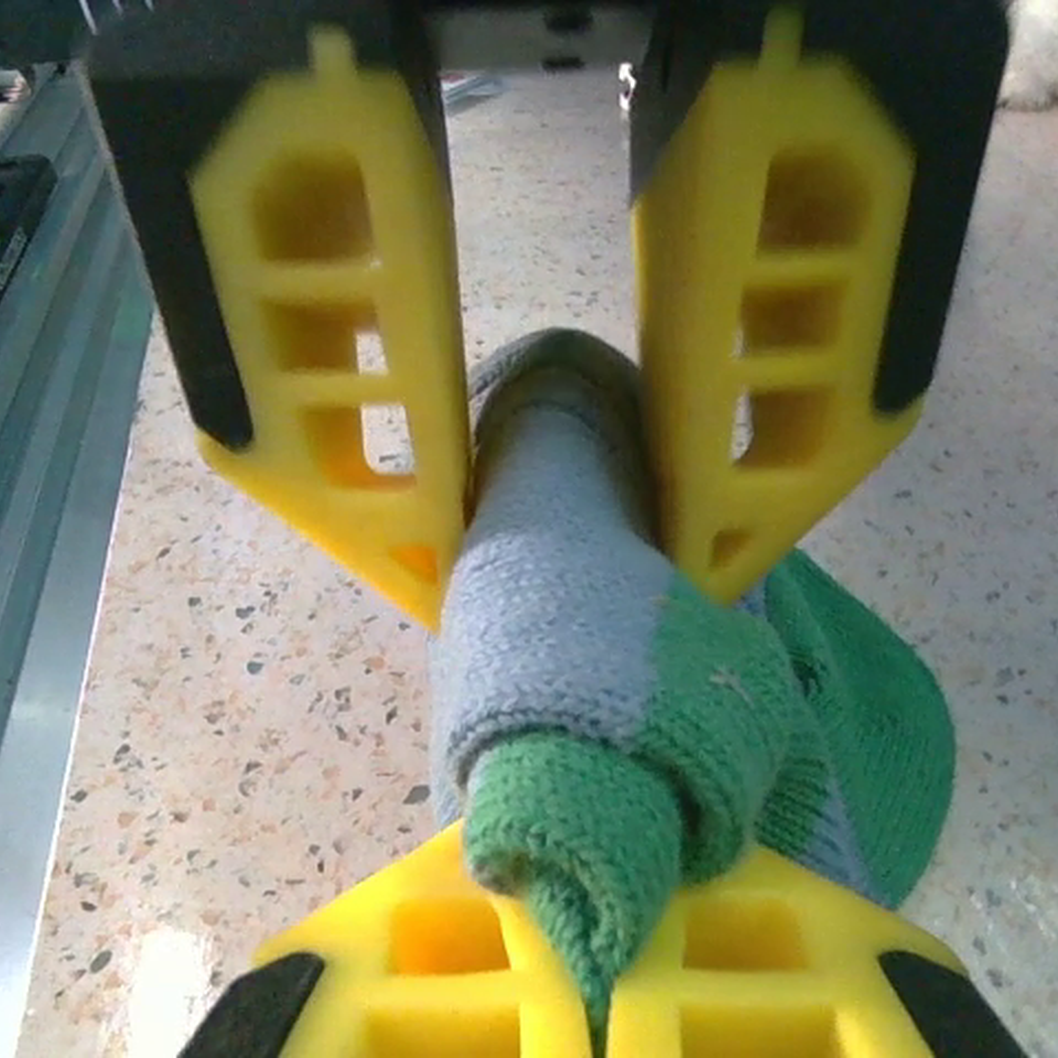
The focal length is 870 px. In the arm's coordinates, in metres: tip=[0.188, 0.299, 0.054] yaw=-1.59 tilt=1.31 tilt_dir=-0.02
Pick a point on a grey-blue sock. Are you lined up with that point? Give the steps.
Grey-blue sock: pixel (538, 640)
Going straight down, the gripper lands at: (597, 858)
Error right in the picture ~ -0.005 m
Error up in the picture ~ 0.003 m
Picture right, in the arm's axes = (cos(yaw), sin(yaw)) = (cos(-1.59), sin(-1.59)) = (-0.019, -1.000)
Picture up, in the arm's axes = (-sin(yaw), cos(yaw)) = (1.000, -0.019)
Move = error right * picture right + error up * picture up = -0.005 * (-0.019, -1.000) + 0.003 * (1.000, -0.019) = (0.003, 0.005) m
Target = tip + move = (0.188, 0.299) + (0.003, 0.005) = (0.191, 0.304) m
Distance to move = sqrt(0.003**2 + 0.005**2) = 0.006 m
Lined up (within 0.02 m)? 0.006 < 0.02, so yes
